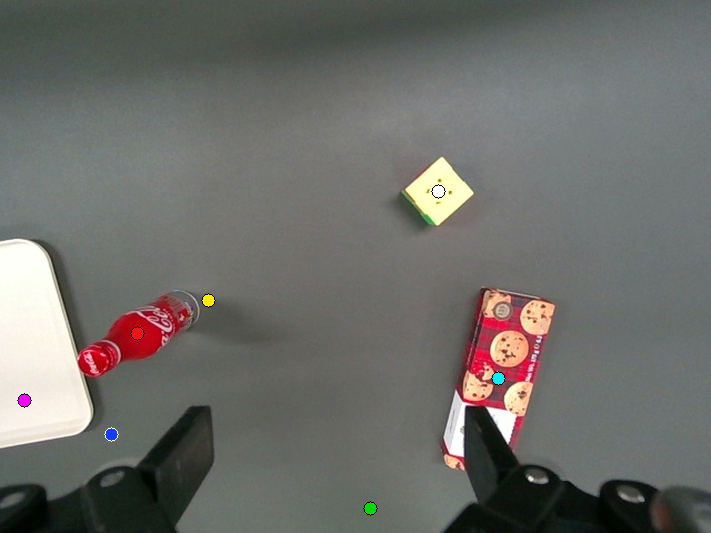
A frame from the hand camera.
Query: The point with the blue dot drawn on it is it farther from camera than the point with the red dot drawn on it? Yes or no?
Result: Yes.
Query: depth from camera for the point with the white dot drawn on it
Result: 490 mm.
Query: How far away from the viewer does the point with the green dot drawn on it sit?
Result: 607 mm.
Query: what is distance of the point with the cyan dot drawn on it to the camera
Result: 541 mm.
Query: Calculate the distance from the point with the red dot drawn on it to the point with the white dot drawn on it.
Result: 357 mm.
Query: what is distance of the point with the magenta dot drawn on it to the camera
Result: 568 mm.
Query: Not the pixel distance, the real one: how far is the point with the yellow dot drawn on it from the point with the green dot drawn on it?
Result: 372 mm.
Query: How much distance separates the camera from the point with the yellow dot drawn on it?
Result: 558 mm.
